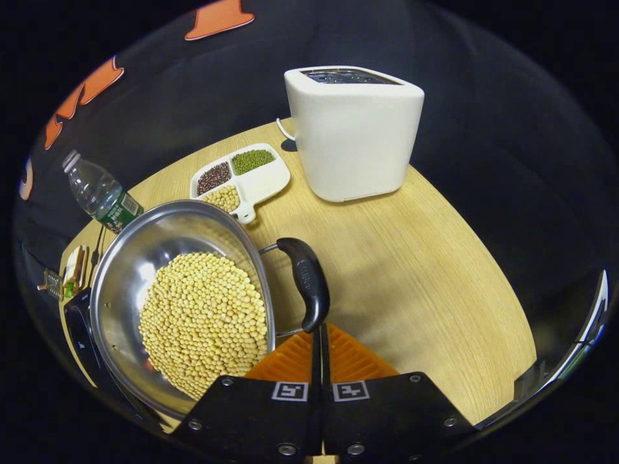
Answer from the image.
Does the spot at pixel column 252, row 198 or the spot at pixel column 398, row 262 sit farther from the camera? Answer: the spot at pixel column 252, row 198
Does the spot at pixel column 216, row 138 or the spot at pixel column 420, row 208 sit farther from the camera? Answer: the spot at pixel column 216, row 138
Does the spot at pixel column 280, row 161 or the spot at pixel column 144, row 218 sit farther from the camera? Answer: the spot at pixel column 280, row 161
